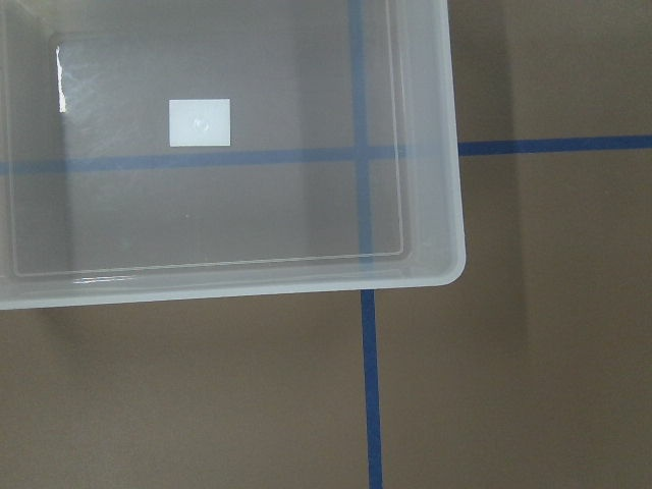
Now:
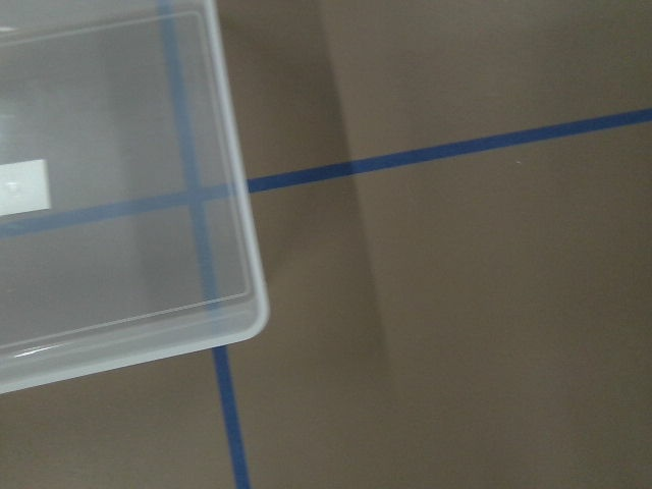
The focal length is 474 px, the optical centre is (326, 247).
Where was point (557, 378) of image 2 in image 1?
out of view
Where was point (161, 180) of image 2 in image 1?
[333, 135]
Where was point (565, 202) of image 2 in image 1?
out of view
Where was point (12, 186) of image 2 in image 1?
[198, 123]
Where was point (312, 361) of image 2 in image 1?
[452, 325]
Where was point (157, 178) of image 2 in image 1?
[330, 132]
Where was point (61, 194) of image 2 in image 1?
[241, 136]
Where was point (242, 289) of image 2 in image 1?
[397, 248]
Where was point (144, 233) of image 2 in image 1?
[311, 182]
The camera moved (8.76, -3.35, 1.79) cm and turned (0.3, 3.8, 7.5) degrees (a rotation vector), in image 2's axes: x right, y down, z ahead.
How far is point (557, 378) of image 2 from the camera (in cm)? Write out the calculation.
Same point in image 1: out of view, so can't triangulate
Depth by eye ≈ 35.8 cm
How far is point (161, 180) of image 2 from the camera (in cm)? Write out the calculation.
Same point in image 1: (333, 135)
Lens distortion: small
Without the rotation = (333, 135) rotated by (-0.3, -3.8, -7.5) degrees = (287, 139)
Shift in x = 287 - 161 = 126 px
Pixels from centre = 287 - 326 = -39 px
Depth = (focal length * move right - pixels from centre * move ahead) / shift = (474 * 8.76 - (-39) * 1.79) / 126 = (4152.24 - (-69.81)) / 126 = 4222.05 / 126 = 33.5 cm
